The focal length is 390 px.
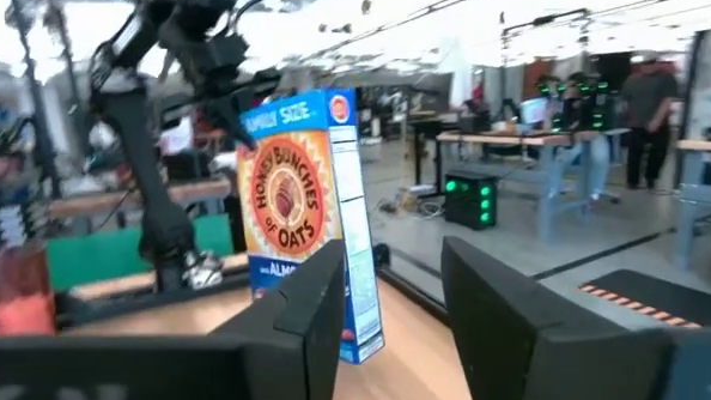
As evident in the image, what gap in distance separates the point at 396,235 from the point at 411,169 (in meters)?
1.681

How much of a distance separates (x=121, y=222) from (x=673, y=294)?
307.4 centimetres

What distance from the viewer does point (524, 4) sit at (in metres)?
4.168

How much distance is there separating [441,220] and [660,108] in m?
2.460

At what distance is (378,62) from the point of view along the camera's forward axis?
15.890 feet

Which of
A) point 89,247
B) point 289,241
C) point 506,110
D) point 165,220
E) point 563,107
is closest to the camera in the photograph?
point 289,241

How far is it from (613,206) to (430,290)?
271.3 centimetres

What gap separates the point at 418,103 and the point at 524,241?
2.289 meters

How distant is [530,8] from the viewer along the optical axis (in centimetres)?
415.5

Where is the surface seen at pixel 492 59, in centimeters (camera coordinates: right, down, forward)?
(156.6, -160.9, 444.5)

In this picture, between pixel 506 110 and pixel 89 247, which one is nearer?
pixel 89 247

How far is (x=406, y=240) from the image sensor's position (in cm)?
356.6

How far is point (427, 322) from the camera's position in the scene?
58.4 cm

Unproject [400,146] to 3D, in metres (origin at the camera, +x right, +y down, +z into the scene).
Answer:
(0.590, -0.704, 5.152)

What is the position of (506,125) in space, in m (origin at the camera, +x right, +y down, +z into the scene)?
(1.398, -0.692, 3.605)

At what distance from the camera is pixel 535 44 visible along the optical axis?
423.3 cm

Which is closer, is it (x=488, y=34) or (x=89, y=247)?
(x=89, y=247)

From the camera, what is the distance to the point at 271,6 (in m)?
4.490

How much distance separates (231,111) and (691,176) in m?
3.114

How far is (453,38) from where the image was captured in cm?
455.2

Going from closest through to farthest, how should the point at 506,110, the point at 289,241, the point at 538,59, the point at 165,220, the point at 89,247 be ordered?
the point at 289,241
the point at 165,220
the point at 89,247
the point at 506,110
the point at 538,59

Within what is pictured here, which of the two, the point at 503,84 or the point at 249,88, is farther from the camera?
the point at 503,84

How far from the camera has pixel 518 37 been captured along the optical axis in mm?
4282
